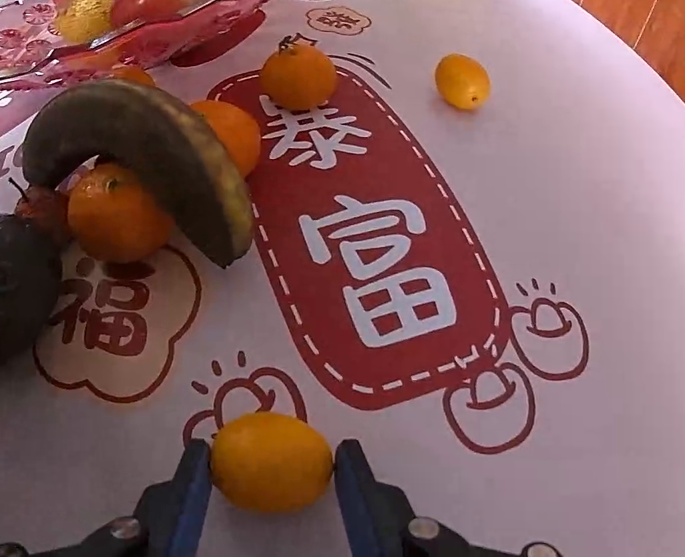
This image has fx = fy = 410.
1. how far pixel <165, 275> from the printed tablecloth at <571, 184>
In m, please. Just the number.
0.220
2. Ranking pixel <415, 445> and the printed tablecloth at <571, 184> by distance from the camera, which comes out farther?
printed tablecloth at <571, 184>
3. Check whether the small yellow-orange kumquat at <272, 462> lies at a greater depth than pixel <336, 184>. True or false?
false
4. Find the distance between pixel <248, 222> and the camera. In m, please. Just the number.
0.137
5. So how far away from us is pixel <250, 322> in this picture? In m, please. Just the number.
0.150
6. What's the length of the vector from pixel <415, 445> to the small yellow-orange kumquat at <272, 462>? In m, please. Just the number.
0.058
